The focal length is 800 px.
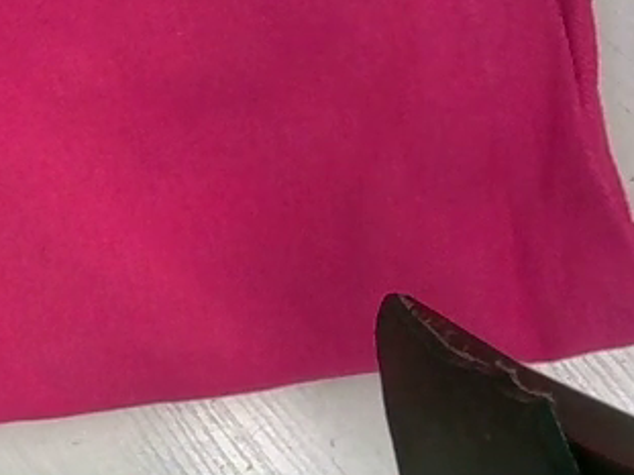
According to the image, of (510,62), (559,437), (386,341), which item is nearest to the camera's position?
(559,437)

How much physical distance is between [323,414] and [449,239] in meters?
0.082

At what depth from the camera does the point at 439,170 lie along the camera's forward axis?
0.278m

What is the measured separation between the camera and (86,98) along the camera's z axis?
27.7cm

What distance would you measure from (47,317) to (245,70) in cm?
11.8

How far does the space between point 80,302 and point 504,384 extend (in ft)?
0.712

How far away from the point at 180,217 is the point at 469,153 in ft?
0.334

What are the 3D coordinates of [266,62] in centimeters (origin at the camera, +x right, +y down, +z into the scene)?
(-1.8, -6.0, 27.4)

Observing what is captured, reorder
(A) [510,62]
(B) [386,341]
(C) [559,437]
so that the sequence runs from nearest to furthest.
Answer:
(C) [559,437], (B) [386,341], (A) [510,62]

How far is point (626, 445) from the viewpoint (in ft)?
0.279

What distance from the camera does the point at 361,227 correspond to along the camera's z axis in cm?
28.3

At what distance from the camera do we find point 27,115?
0.913 feet

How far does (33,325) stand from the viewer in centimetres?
29.2

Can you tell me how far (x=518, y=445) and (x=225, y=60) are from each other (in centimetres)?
20.8

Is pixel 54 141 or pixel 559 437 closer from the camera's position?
pixel 559 437

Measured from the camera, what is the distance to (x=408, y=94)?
275 millimetres

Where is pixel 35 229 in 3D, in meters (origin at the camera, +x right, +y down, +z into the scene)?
(-0.105, -0.003, 0.287)

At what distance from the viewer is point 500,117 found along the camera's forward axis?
275 mm

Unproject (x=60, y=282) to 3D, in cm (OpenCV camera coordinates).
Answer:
(-9.6, 1.7, 28.9)

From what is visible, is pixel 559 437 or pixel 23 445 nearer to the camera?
pixel 559 437

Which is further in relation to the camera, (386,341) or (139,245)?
(139,245)

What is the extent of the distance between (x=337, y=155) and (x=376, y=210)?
0.076ft

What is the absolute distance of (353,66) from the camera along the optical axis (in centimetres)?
27.4
